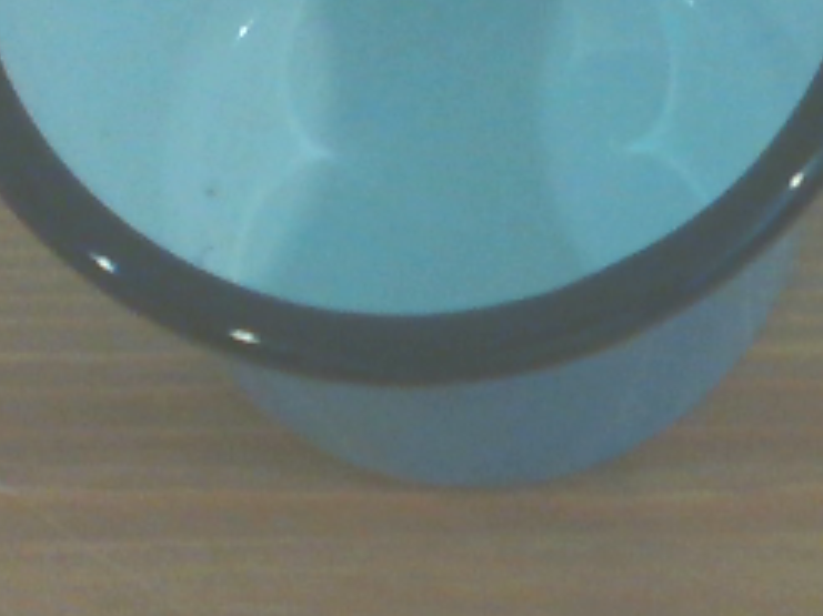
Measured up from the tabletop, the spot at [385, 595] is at 0 inches.
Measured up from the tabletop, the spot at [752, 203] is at 3 inches.
